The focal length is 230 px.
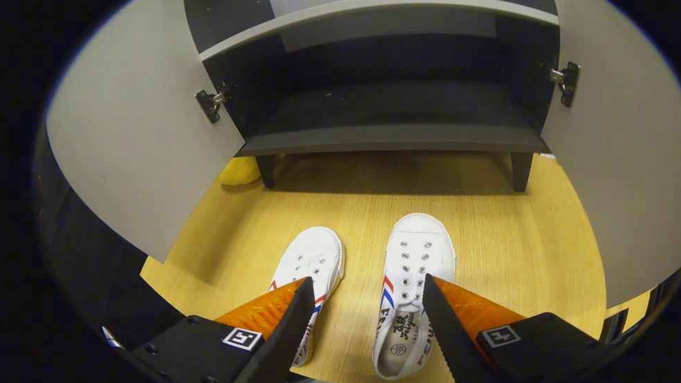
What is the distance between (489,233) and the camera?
0.821 ft

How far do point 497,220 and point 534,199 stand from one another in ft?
0.321

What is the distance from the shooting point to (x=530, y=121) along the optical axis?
204 mm

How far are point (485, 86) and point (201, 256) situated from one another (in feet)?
2.034

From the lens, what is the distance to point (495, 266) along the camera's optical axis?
0.706 feet

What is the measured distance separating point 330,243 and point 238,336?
0.685 feet

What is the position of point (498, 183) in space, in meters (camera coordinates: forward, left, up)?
(0.305, -0.263, 0.014)

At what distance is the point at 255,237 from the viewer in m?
0.338

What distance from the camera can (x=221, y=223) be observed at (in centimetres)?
37.8

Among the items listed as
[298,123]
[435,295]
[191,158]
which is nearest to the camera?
[435,295]

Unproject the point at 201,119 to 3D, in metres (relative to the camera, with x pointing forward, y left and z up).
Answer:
(0.243, 0.192, 0.107)

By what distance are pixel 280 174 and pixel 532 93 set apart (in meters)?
0.466

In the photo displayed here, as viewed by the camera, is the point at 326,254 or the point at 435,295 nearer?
the point at 435,295

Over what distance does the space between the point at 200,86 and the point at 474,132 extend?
368 millimetres

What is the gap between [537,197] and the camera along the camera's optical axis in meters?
0.264

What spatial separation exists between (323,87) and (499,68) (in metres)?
0.366

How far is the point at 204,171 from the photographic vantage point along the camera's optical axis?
0.851 feet

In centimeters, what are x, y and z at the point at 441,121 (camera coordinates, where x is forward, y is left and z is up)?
(25.5, -12.9, 10.5)

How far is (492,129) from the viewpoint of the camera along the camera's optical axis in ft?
0.725

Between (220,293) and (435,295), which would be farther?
(220,293)

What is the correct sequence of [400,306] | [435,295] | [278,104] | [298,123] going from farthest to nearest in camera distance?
[278,104], [298,123], [400,306], [435,295]

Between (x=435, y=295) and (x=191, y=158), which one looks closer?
(x=435, y=295)

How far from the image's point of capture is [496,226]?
254 mm
